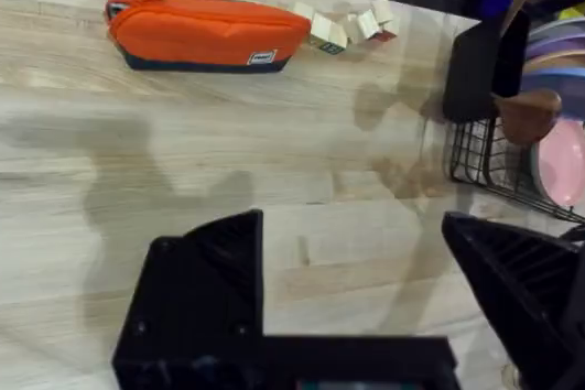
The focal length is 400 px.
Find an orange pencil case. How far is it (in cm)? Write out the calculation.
Pixel: (207, 33)
Endpoints: (108, 30), (308, 37)
Size in pixels = sqrt((308 - 108)^2 + (37 - 30)^2) = 200 px
Actual size ≈ 22.7 cm
Depth = focal length * actual size / size in pixels = 400 * 22.7 / 200 = 45.4 cm
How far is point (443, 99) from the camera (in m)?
0.654
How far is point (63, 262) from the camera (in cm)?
44.4
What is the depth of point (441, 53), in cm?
69.1
